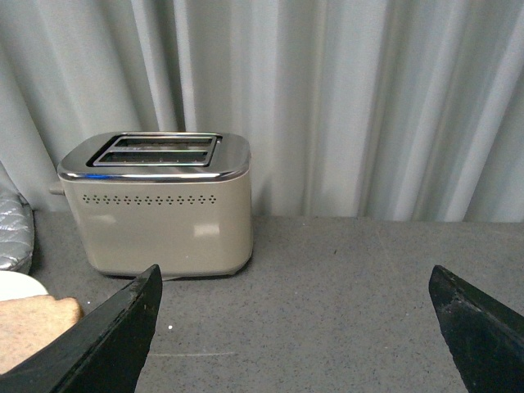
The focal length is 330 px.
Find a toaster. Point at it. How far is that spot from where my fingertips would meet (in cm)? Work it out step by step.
Where the fingertips would meet: pixel (288, 273), depth ≈ 10.0 cm
Toaster: pixel (162, 198), depth ≈ 40.5 cm
Forward = object depth − fingertip depth = 40.5 − 10.0 = 30.5 cm
Right of the fingertips ≈ -13.2 cm
Down from the fingertips ≈ -2.5 cm
Distance = √(forward² + right² + down²) = √(30.5² + (-13.2)² + (-2.5)²) = 33.3 cm
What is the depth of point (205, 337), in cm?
40.4
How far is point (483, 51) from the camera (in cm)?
50.6
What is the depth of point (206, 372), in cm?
36.5
